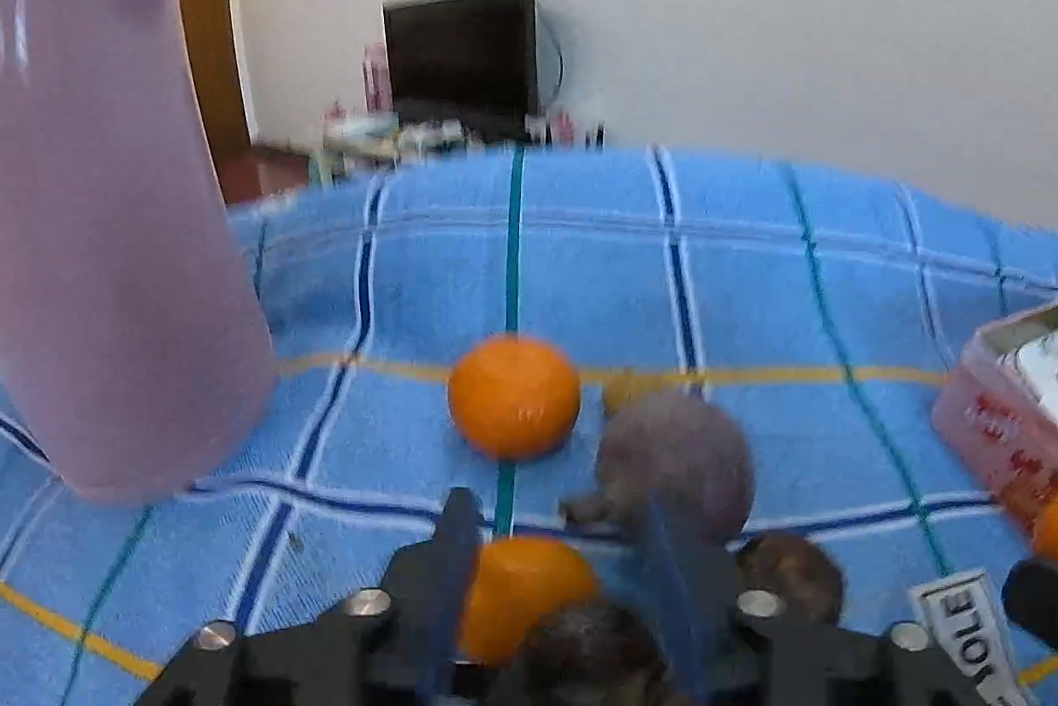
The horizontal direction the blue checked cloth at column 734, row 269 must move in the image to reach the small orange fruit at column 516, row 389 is left.
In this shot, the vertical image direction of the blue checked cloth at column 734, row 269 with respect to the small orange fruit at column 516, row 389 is up.
